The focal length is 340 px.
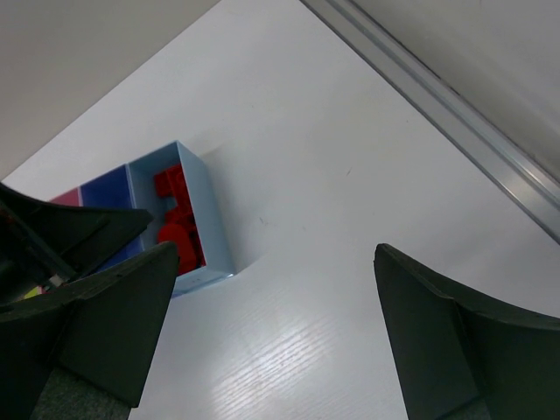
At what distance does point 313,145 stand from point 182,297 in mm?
257

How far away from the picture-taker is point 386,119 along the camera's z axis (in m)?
0.425

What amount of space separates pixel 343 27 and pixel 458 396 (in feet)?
1.676

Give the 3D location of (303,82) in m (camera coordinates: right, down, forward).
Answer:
(0.021, -0.173, 0.474)

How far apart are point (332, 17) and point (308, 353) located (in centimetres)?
45.8

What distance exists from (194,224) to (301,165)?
6.00 inches

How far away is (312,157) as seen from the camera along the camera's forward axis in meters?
0.439

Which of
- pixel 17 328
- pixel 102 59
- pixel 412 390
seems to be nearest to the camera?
pixel 17 328

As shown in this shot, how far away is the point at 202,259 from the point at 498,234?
1.069ft

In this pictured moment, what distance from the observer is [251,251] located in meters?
0.427

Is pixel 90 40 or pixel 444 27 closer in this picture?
pixel 444 27

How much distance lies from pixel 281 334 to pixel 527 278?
26.2 cm

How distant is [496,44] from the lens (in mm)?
325

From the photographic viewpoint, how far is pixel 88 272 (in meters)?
0.277

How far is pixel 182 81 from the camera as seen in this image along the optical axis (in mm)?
536

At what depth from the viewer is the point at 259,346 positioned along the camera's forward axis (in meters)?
0.393

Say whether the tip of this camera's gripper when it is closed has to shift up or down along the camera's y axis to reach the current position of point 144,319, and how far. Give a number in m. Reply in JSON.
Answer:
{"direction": "down", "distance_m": 0.020}

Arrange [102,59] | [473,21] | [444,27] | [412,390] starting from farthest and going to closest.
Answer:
[102,59]
[444,27]
[473,21]
[412,390]

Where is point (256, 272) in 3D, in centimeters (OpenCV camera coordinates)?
(-3.8, 7.9, 41.8)

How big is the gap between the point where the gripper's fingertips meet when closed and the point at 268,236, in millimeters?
278

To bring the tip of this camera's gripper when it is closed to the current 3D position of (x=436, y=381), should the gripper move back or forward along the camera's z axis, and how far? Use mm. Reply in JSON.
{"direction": "back", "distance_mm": 61}

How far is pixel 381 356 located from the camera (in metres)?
0.356

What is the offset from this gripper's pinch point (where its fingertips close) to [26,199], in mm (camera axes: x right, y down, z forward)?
(-199, -25, 117)

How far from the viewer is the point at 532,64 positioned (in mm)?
305

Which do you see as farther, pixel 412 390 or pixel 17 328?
pixel 412 390

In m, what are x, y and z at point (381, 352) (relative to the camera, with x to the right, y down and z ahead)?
(0.097, 0.151, 0.357)

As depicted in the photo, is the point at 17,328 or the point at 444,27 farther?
the point at 444,27
